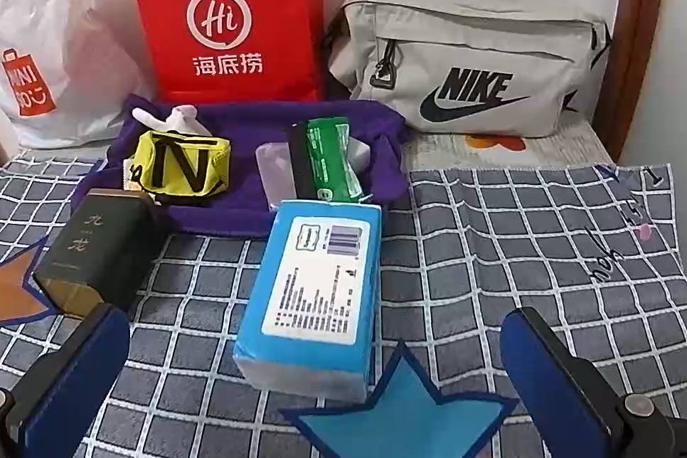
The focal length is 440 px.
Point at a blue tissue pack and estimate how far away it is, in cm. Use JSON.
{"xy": [304, 338], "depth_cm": 27.8}
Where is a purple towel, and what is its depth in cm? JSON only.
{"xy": [237, 213], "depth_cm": 40.8}
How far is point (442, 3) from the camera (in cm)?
48.9
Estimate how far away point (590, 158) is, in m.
0.506
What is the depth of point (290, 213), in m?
0.372
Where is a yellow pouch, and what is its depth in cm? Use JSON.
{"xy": [173, 165], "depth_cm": 46.6}
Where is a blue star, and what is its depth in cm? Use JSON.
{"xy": [403, 451], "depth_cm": 25.5}
